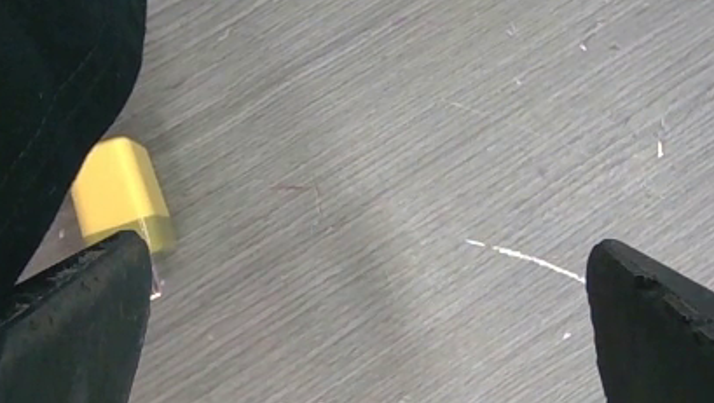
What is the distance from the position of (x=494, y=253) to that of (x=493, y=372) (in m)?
0.051

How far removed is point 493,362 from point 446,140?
0.321 ft

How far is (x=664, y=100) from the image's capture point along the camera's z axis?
33.5 centimetres

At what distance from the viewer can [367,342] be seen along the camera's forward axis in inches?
12.75

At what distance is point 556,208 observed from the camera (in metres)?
0.331

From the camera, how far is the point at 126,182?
0.276m

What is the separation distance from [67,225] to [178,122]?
62 millimetres

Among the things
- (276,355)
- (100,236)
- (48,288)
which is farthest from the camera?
(276,355)

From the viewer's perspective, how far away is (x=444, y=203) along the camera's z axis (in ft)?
1.071

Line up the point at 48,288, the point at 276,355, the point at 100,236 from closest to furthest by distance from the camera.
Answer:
the point at 48,288, the point at 100,236, the point at 276,355

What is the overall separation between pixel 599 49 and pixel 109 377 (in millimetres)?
273

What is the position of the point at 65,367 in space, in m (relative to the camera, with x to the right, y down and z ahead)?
(-0.041, 0.024, 0.110)

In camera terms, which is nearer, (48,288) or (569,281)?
(48,288)

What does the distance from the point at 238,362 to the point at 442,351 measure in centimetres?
8.6

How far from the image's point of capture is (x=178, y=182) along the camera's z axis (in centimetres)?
31.8

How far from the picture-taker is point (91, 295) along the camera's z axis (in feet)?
0.390

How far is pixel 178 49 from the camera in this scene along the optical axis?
31.8 cm

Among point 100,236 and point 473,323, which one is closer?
point 100,236

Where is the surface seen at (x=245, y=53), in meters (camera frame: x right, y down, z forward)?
(-0.047, -0.064, 0.320)

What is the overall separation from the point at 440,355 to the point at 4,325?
0.819 feet

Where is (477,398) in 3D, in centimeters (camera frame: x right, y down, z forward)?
(5.2, 8.4, 32.7)

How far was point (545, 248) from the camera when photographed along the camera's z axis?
33.0 centimetres
